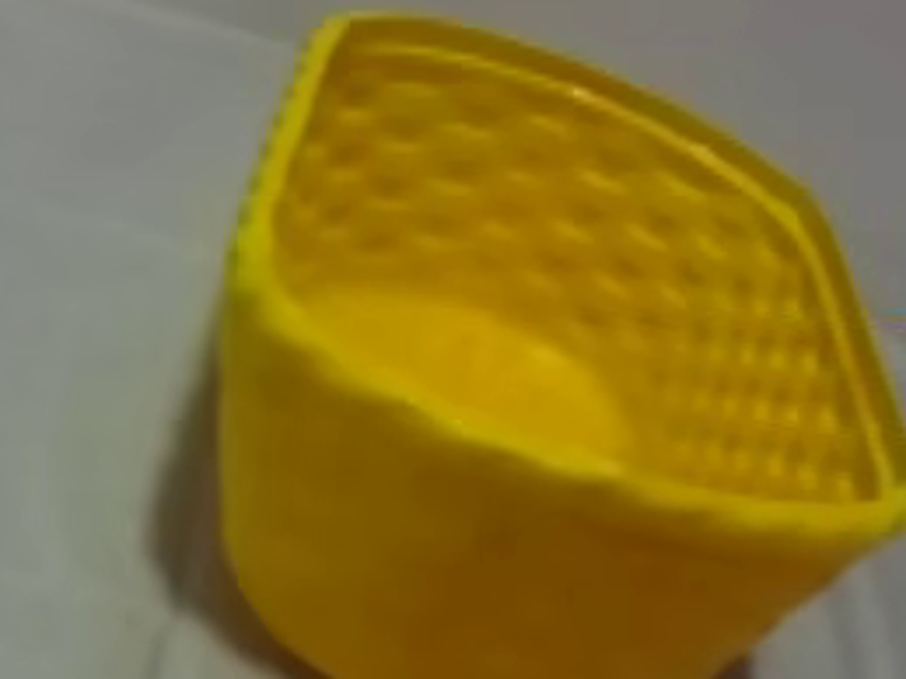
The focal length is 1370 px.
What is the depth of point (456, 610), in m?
0.310
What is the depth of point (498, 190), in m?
0.460
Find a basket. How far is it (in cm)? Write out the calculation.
Location: (550, 523)
Opposite edges: (229, 295), (892, 531)
Span in pixels = √((892 − 229)² + (531 − 295)²) = 704 px
Actual span ≈ 15.9 cm
Depth = focal length × actual span ÷ span in pixels = 1370 × 15.9 ÷ 704 = 30.9 cm
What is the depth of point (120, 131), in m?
0.516
